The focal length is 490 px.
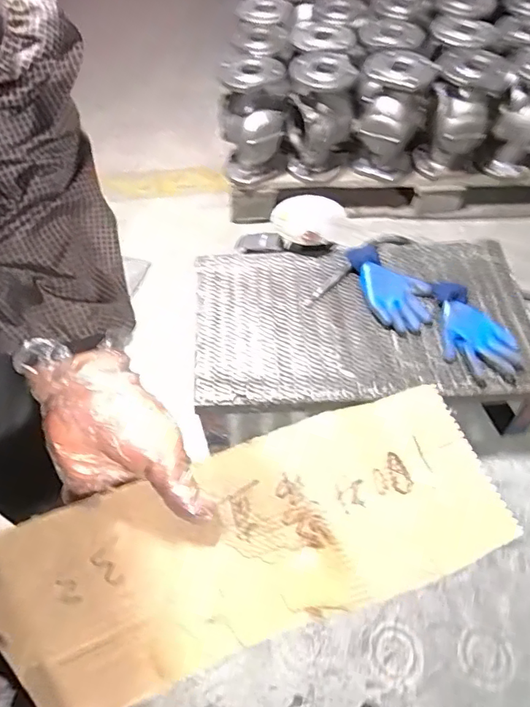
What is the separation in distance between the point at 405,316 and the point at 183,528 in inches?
29.94

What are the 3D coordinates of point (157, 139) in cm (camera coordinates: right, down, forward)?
(-39.6, -78.5, 177.9)

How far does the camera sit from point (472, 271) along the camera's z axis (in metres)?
1.062

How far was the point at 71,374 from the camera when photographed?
0.296 m

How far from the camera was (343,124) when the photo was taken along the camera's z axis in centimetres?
119.2

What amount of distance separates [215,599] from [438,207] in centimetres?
134.7

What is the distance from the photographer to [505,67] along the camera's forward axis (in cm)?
113.4

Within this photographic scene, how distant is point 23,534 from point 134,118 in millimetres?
1829

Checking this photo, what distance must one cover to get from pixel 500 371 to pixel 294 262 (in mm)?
473

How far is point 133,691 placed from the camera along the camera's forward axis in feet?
0.907

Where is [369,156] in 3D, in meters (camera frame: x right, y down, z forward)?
(0.283, -0.533, 1.325)

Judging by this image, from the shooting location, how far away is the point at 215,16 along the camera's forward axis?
1563 millimetres

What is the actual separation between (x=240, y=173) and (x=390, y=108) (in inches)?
16.39

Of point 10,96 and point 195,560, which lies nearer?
point 10,96

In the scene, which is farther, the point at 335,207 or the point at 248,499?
the point at 335,207

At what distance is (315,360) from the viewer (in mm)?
952

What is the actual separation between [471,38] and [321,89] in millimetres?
401

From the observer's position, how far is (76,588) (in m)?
0.290

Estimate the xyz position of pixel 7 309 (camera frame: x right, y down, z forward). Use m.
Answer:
(-0.158, -0.027, 0.295)

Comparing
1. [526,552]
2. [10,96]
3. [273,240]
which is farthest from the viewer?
[273,240]

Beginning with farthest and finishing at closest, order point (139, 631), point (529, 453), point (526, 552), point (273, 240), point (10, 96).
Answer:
1. point (273, 240)
2. point (529, 453)
3. point (526, 552)
4. point (139, 631)
5. point (10, 96)

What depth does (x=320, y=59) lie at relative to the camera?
1.180 metres

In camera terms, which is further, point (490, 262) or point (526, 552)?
point (490, 262)
